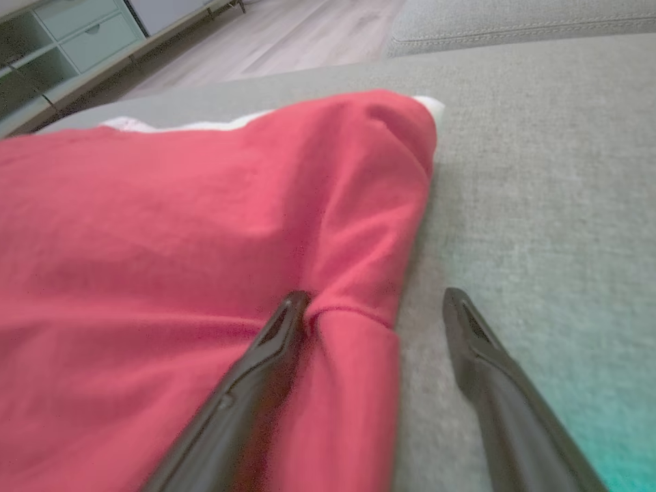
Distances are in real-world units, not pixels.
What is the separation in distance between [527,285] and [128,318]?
0.107 metres

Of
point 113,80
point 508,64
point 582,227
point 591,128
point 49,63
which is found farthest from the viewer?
point 113,80

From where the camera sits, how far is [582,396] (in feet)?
0.216

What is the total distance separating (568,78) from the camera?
0.155 m

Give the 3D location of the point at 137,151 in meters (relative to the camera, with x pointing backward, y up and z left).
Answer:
(-0.135, 0.034, 0.070)

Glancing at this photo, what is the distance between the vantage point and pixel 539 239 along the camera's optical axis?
95 millimetres

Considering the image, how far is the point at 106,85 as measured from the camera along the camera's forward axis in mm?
2164

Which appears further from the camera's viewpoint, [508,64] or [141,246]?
[508,64]

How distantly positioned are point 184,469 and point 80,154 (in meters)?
0.124

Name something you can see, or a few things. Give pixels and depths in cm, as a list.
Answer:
- garment (171, 225): 10.3 cm

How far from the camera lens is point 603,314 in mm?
75

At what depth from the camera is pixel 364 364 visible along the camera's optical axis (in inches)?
2.98

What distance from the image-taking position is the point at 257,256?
0.101m

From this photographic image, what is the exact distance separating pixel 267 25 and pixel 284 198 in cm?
248.9

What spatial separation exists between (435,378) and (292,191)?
0.213 ft

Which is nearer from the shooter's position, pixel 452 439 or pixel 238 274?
pixel 452 439

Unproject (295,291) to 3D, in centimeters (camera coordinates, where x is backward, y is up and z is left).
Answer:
(-10.2, -1.4, 1.0)

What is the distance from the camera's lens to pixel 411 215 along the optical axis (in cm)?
9.8
